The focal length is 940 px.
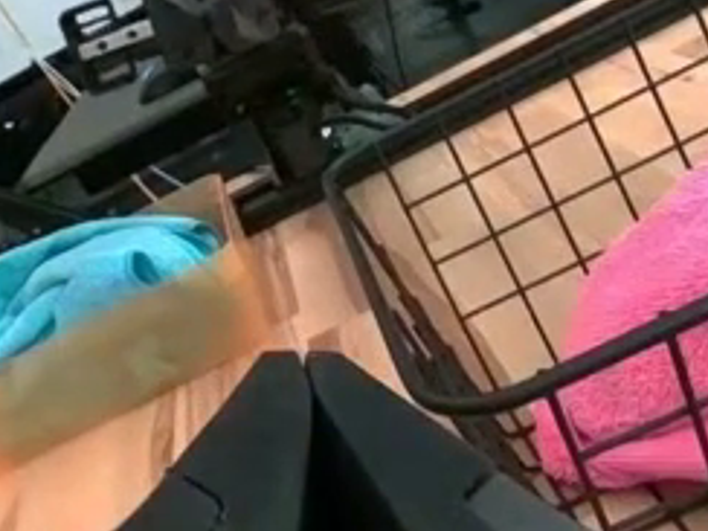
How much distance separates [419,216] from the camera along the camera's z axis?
0.654 metres

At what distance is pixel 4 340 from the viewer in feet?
1.908

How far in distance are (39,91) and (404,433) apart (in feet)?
12.065

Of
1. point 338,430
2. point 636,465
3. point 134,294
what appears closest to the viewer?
point 338,430

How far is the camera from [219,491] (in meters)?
0.071

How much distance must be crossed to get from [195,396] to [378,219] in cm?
19.4

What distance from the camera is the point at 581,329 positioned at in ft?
1.139

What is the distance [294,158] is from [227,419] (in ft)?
2.265

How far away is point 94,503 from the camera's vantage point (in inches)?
20.17

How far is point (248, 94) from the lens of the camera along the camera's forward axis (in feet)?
2.373

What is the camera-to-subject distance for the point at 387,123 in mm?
790

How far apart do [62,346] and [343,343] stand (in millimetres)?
173

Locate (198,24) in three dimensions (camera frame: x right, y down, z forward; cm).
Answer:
(-9.1, -14.0, 53.7)

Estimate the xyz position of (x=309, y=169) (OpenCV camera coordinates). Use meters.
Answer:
(-0.040, -0.079, 0.775)

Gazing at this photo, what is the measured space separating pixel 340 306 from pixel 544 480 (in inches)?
9.55

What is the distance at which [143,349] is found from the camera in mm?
573

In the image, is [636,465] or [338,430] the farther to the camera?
[636,465]

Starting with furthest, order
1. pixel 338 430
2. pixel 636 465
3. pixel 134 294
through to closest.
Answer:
pixel 134 294
pixel 636 465
pixel 338 430

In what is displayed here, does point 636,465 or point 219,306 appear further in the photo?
point 219,306

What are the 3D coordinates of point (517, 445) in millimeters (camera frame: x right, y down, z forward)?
(64, 73, 399)

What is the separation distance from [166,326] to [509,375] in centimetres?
22.2

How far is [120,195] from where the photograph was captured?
3.892 ft
